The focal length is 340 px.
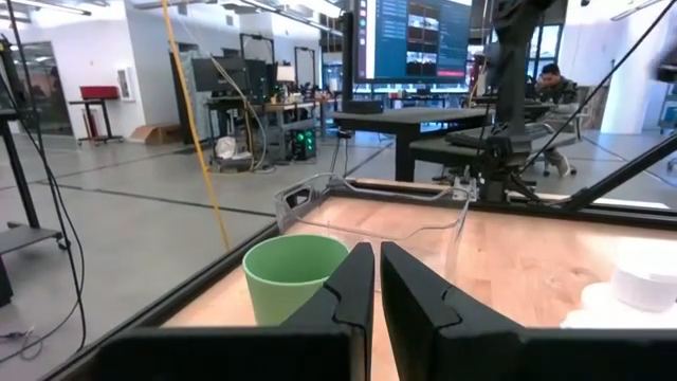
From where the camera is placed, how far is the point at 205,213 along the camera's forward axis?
10.150 ft

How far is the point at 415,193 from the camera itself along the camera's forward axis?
79.9 cm

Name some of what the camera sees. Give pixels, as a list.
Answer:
- cup (294,275)

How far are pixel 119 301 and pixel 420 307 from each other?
2.237 meters

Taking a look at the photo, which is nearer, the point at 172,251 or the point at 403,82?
the point at 403,82

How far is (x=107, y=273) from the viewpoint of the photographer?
2.116 m

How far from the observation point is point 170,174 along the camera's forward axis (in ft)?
14.429

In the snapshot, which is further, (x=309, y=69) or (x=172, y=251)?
(x=309, y=69)

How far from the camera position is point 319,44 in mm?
5655

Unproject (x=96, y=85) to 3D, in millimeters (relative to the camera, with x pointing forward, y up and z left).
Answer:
(5626, 1804, 4056)

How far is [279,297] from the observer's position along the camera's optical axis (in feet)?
0.822

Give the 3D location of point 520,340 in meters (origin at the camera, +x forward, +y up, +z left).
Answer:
(0.036, -0.016, -0.019)

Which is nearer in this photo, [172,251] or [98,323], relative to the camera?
[98,323]

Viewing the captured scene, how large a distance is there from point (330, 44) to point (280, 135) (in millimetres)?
1936

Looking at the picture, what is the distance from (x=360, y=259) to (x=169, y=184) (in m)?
4.328

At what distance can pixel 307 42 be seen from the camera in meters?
5.683

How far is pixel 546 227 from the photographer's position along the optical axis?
0.626 meters

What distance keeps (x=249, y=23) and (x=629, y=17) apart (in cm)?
531.0
